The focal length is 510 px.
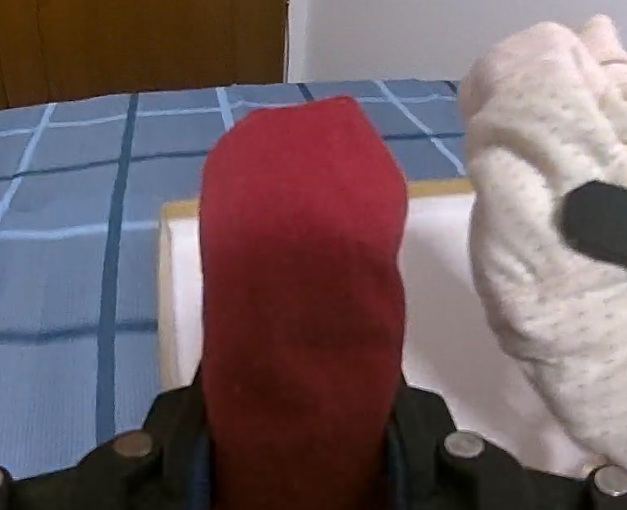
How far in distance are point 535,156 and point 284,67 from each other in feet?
4.843

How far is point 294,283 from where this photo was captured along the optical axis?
0.103 metres

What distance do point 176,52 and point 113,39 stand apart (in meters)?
0.188

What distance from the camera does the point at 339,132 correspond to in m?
0.116

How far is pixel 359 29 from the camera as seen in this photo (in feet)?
4.118

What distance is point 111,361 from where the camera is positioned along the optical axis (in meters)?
0.274

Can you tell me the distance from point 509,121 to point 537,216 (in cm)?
3.1

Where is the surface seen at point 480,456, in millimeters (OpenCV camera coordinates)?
(31, 38, 86)

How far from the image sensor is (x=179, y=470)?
0.087 m

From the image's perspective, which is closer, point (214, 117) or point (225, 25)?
point (214, 117)

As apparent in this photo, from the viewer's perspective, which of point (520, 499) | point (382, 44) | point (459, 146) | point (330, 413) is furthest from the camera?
point (382, 44)

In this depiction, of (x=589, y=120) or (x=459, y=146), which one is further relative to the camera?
(x=459, y=146)

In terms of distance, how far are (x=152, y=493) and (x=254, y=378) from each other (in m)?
0.032

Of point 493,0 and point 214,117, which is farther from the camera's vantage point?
point 493,0

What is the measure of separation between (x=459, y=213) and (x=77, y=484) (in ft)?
1.258

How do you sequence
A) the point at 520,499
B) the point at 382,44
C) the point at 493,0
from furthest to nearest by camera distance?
the point at 382,44 > the point at 493,0 > the point at 520,499

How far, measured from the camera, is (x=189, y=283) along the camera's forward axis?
32.3 centimetres

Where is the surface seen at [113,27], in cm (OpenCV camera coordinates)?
(-52.3, -58.9, 114.9)

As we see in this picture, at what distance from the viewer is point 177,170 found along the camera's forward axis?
443 millimetres

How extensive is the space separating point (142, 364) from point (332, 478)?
0.677 feet

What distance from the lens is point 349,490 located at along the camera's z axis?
98 mm

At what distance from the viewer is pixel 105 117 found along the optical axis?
1.731 feet

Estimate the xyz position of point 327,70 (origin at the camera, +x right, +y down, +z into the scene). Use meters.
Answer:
(0.044, -0.548, 1.431)
